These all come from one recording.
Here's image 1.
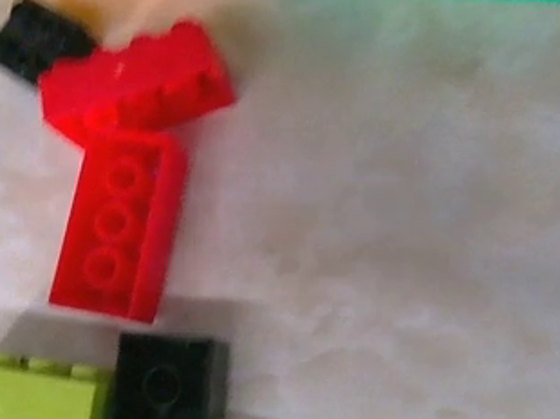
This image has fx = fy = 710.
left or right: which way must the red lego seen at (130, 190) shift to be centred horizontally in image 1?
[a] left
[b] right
[b] right

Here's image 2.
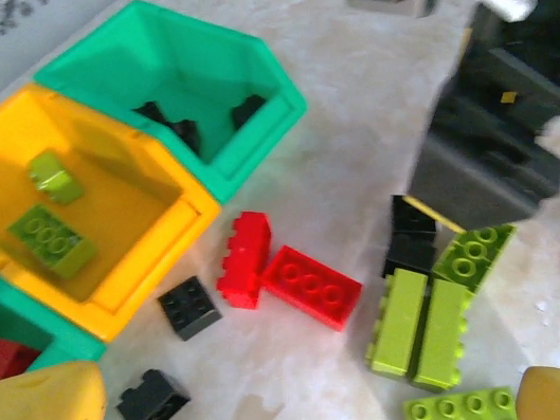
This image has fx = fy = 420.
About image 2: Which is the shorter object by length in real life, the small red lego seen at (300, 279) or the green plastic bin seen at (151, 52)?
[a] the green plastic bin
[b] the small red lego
[b] the small red lego

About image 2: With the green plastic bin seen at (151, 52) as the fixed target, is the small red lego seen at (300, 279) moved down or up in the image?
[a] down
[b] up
[b] up

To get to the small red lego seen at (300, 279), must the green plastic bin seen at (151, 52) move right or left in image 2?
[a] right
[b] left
[a] right

